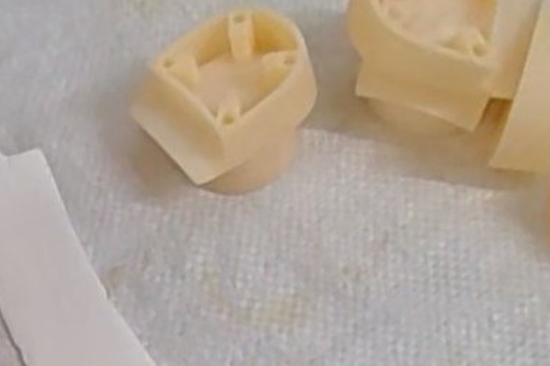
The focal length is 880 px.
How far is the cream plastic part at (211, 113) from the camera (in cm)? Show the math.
Edges: (165, 153), (298, 28)
Actual size: about 6.5 cm
Apparent size = sqrt((298 - 165)^2 + (153 - 28)^2) = 183 px
Depth = focal length * actual size / apparent size = 880 * 6.5 / 183 = 31.3 cm
